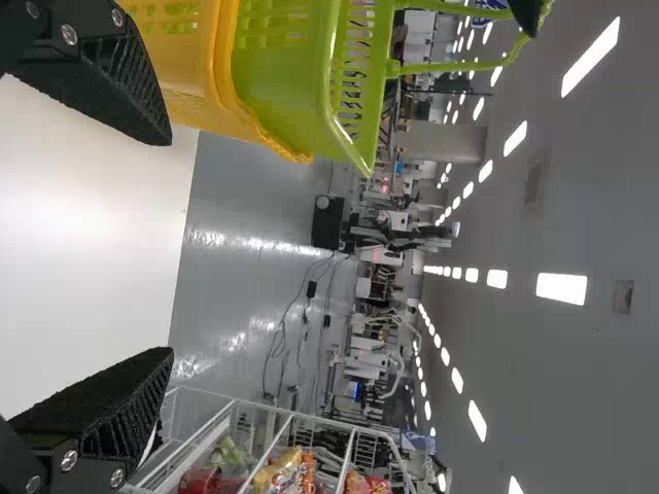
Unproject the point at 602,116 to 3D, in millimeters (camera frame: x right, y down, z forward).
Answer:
(2514, -1201, 3761)

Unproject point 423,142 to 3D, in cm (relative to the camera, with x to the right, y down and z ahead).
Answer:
(171.2, -196.0, 775.8)

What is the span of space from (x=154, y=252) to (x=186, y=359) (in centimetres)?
178.8

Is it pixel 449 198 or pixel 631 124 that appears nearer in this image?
pixel 631 124

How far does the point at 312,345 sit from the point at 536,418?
2.797m

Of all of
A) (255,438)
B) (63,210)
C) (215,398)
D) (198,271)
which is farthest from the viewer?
(255,438)

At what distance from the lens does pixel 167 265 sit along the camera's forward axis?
1.889ft

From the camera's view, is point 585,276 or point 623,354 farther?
point 585,276

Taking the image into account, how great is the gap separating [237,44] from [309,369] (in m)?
5.582

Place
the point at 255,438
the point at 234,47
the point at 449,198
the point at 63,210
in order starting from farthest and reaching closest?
1. the point at 449,198
2. the point at 255,438
3. the point at 63,210
4. the point at 234,47

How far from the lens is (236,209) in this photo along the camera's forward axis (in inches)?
99.52

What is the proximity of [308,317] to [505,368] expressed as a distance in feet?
9.352

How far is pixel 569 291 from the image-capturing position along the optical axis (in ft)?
12.938

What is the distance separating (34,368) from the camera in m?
0.387

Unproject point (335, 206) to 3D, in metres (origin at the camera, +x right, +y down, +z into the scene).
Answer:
(0.011, -0.425, 4.510)

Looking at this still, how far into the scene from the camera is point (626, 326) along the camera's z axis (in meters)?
2.979

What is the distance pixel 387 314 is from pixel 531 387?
165.65 inches

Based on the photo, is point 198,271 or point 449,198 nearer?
point 198,271

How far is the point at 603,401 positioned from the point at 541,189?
9.172 feet

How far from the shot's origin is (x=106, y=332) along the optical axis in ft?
1.566

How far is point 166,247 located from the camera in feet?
1.870

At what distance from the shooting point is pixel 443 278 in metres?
8.955

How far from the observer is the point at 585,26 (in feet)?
14.552
